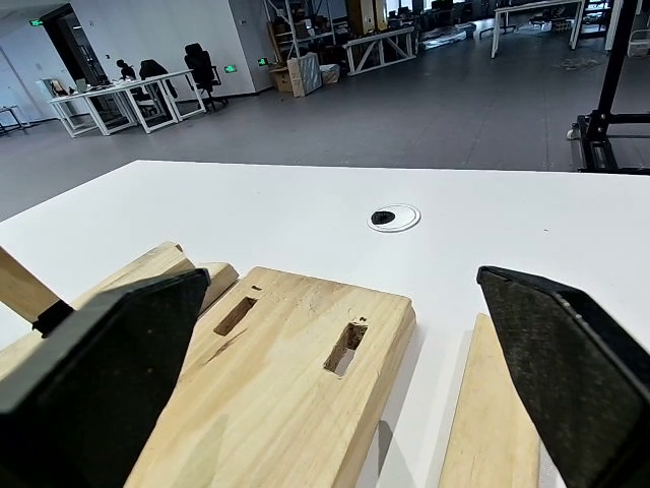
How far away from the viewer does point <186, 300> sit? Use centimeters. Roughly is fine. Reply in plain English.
From where the picture was taken, point <186, 300> is about 8 cm away.

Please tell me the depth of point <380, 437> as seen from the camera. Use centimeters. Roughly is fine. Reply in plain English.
The distance from the camera to point <380, 437> is 17 cm.

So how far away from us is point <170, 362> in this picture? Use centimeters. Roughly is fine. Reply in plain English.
Point <170, 362> is at a depth of 8 cm.

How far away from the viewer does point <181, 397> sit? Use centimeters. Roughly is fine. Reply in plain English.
Seen from the camera, point <181, 397> lies at a depth of 18 cm.

